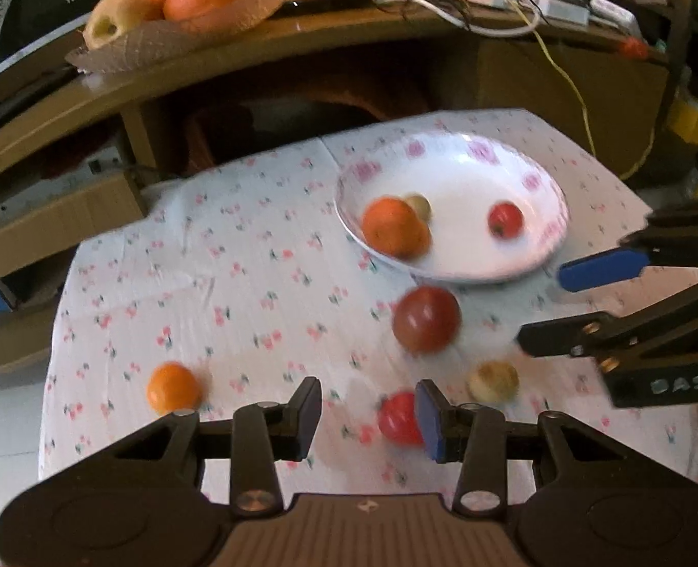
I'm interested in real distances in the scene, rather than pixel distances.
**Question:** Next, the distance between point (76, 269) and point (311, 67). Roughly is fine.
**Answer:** Roughly 36cm

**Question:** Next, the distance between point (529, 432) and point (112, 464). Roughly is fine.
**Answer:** Roughly 10cm

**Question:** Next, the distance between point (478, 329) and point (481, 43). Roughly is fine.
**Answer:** Roughly 36cm

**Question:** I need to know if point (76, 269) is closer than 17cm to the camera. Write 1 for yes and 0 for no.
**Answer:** 0

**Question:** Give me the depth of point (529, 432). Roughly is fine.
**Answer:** Roughly 9cm

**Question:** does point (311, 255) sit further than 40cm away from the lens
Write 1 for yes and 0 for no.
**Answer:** 0

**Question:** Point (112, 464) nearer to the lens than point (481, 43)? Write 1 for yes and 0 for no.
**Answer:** 1

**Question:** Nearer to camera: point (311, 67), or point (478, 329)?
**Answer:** Point (478, 329)

